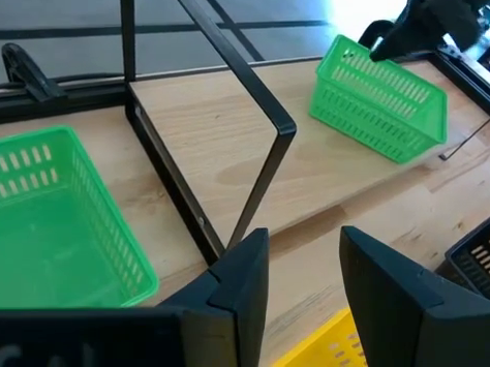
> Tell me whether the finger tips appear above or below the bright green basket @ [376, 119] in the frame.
below
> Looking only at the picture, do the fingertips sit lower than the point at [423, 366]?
no
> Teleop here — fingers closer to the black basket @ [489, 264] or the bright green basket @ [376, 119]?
bright green basket
